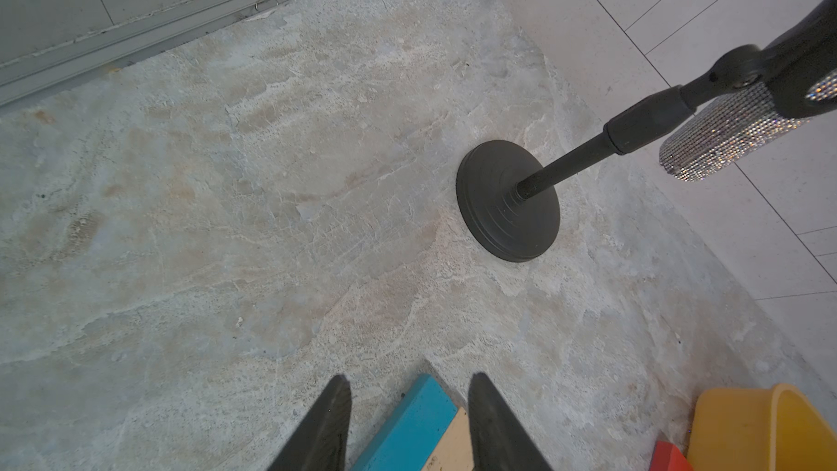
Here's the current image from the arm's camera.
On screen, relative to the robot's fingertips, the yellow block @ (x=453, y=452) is lower.
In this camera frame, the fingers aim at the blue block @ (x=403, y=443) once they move down.
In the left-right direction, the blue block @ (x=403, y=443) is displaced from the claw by 0.5 cm to the left.
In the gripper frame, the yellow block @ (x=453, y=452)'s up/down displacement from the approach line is 12.8 cm down.
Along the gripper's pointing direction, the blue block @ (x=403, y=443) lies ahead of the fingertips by 4.4 cm.
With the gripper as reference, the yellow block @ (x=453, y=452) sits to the right.
